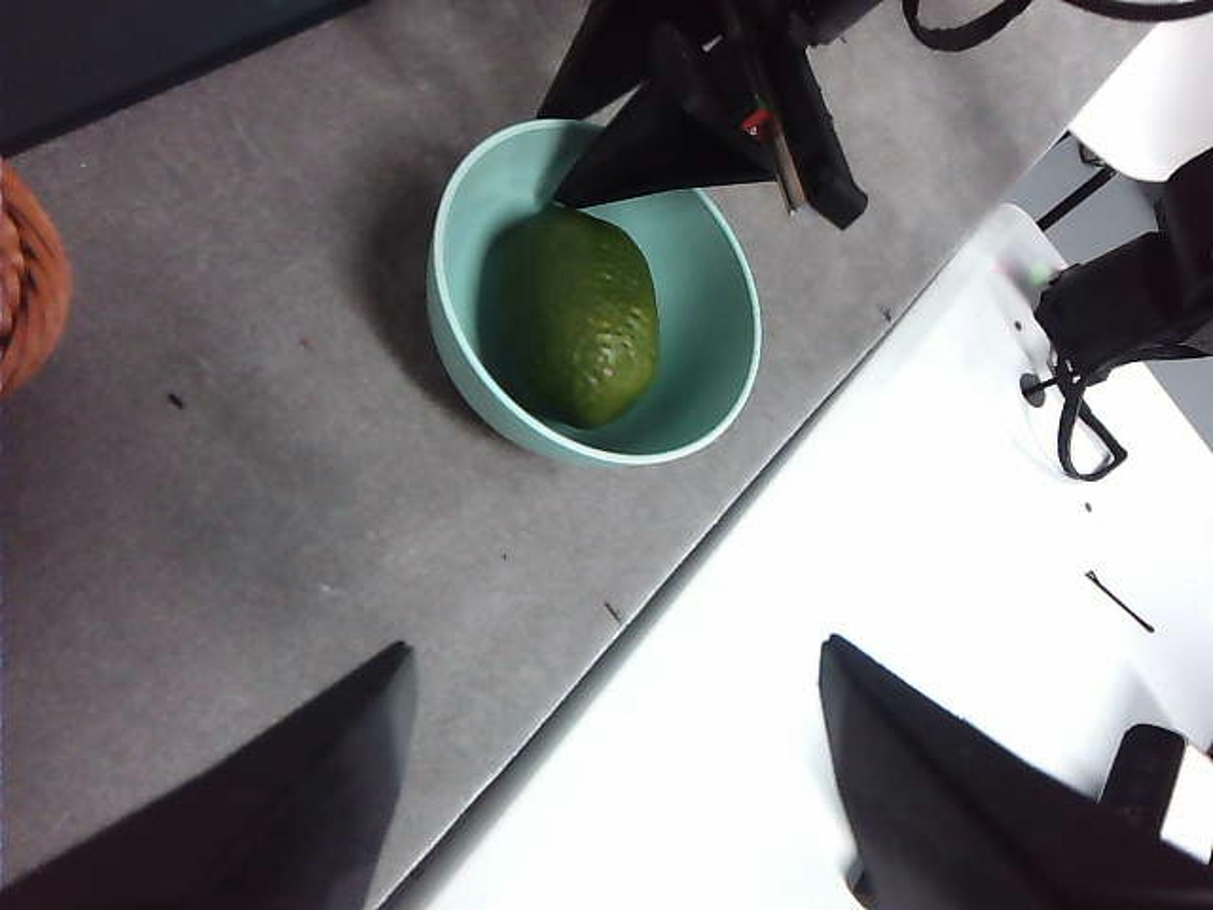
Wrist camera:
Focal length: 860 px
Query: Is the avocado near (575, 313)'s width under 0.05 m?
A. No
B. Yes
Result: A. No
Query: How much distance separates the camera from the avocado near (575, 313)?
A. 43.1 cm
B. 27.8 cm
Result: B. 27.8 cm
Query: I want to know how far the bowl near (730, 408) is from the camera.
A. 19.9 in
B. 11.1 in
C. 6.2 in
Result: B. 11.1 in
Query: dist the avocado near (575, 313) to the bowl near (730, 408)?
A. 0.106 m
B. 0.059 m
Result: B. 0.059 m
